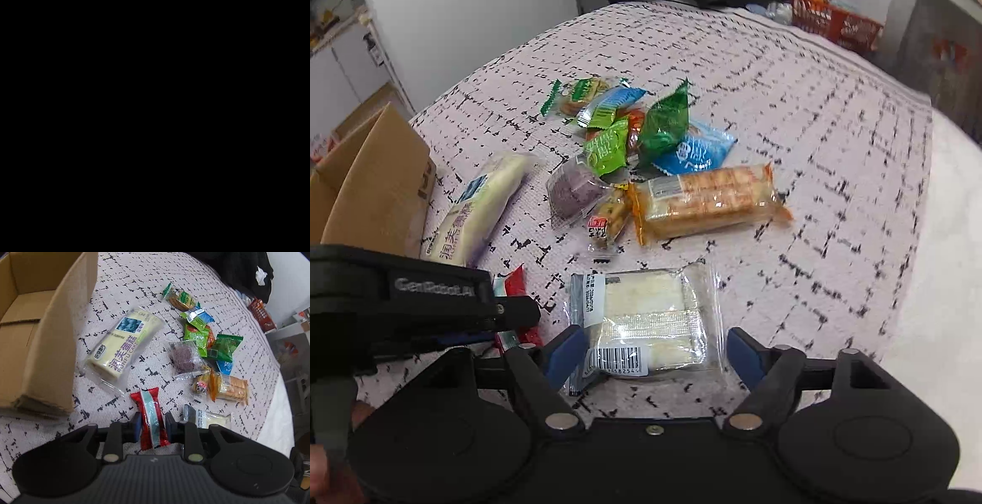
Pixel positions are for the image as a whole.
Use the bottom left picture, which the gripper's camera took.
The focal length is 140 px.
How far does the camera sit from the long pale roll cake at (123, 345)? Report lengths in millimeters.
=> Around 152 mm.
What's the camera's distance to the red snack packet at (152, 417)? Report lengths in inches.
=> It's roughly 5.6 in from the lens.
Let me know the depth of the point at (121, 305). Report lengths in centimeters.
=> Close to 20.2 cm.
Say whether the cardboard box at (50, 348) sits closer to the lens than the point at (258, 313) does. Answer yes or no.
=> yes
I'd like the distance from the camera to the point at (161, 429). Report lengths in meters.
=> Close to 0.141 m.
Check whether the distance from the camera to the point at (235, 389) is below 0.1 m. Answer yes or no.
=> no
